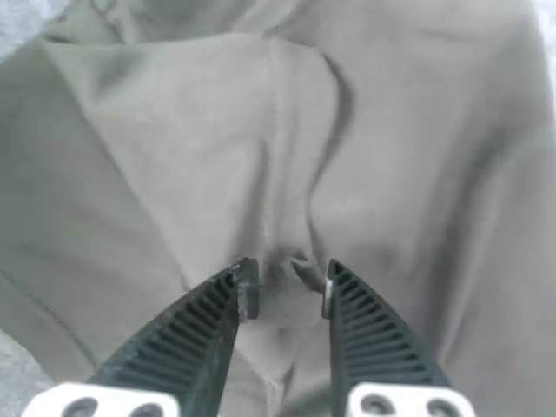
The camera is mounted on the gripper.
<question>Camera distance of the olive shirt at [173, 131]? Roughly is fine.</question>
<answer>Roughly 141mm.</answer>
<question>Which is farther out, the spot at pixel [166, 106] or the spot at pixel [381, 387]?</question>
<answer>The spot at pixel [166, 106].</answer>
<question>Depth of the spot at pixel [265, 244] from the viewer? Roughly is fine.</question>
<answer>Roughly 153mm.</answer>
<question>The spot at pixel [461, 334] or the spot at pixel [176, 381]: which one is nearer the camera?</question>
<answer>The spot at pixel [176, 381].</answer>
<question>what is distance between the olive shirt at [173, 131] and the spot at pixel [166, 106]
Roughly is fine.</question>
<answer>Roughly 9mm.</answer>
